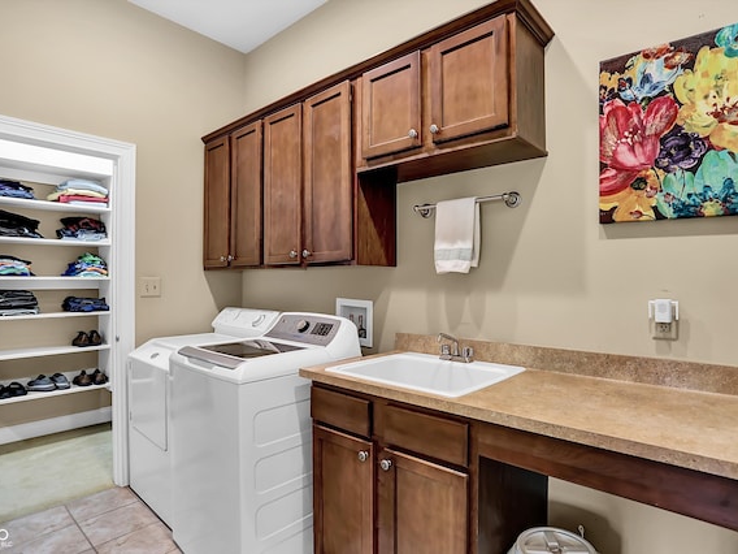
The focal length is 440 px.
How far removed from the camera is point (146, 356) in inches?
96.4

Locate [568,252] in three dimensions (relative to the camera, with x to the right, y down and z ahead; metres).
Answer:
(0.78, -0.09, 1.66)

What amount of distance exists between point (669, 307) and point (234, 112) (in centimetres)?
304

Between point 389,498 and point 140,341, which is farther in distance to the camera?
point 140,341

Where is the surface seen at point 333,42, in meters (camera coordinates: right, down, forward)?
(-0.21, -1.42, 2.64)

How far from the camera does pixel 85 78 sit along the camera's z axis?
2.59 m

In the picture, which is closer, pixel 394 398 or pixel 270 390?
pixel 394 398

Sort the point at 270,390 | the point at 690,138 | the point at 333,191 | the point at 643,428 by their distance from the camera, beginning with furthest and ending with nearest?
the point at 333,191
the point at 270,390
the point at 690,138
the point at 643,428

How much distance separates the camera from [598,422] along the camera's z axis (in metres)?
1.09

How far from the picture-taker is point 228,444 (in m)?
1.71

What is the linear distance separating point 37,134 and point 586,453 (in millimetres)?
2936

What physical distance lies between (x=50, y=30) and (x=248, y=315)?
6.24 ft

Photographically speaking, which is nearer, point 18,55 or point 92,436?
point 18,55

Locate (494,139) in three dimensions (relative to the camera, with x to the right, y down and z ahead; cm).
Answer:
(45, -49, 155)

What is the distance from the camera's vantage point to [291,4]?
108 inches

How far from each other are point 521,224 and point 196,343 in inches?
74.2

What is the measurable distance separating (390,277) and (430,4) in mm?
1359

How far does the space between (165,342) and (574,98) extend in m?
2.43

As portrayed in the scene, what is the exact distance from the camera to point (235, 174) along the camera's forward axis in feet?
9.20

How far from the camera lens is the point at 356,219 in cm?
205

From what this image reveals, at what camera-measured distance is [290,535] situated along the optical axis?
1.83m

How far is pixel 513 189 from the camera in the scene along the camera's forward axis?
5.96 feet

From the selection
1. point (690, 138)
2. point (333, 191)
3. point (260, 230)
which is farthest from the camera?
point (260, 230)
